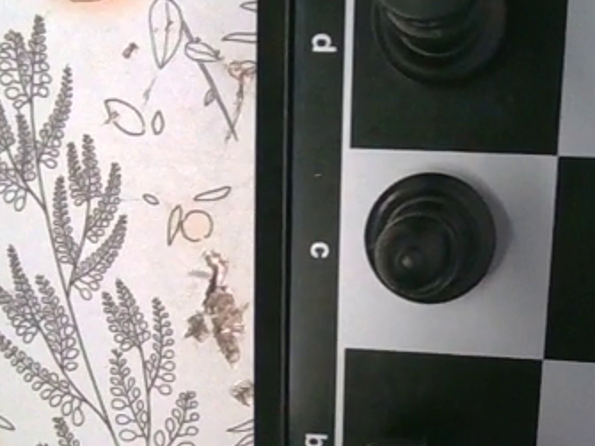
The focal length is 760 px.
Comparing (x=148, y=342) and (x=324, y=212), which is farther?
(x=148, y=342)

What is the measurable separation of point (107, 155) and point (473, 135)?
0.069 m

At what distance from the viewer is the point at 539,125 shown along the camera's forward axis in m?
0.113

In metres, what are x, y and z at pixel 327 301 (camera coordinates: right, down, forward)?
(0.005, 0.013, 0.123)

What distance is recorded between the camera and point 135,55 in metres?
0.144

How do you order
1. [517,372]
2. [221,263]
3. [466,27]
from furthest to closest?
[221,263], [517,372], [466,27]

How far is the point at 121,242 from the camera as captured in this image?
0.486 feet

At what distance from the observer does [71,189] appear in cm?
14.9

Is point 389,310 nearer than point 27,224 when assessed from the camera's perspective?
Yes

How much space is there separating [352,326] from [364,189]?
0.87 inches

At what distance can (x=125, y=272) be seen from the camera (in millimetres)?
148

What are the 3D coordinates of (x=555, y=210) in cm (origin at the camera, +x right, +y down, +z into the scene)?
(4.0, -0.2, 11.4)

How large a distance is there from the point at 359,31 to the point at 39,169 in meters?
0.069

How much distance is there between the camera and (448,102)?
116 millimetres

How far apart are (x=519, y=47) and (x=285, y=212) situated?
0.044m

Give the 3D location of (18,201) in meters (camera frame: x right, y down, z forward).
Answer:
(-0.052, -0.004, 0.152)

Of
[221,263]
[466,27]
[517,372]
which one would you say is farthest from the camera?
[221,263]

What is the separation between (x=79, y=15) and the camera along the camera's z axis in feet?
0.480

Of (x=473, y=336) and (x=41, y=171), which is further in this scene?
(x=41, y=171)

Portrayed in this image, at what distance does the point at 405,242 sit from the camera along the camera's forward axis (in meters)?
0.109

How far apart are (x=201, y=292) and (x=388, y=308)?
0.132ft

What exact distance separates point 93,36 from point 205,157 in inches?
1.16

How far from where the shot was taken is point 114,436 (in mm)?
152
